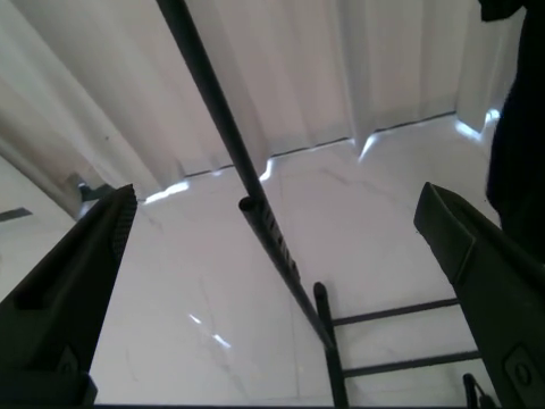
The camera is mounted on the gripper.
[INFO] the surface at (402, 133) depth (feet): 5
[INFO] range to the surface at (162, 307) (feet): 4
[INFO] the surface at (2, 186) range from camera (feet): 4
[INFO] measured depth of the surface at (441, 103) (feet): 5
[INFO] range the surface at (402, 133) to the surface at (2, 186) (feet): 5
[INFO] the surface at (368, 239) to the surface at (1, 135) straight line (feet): 4
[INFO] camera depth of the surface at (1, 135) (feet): 4
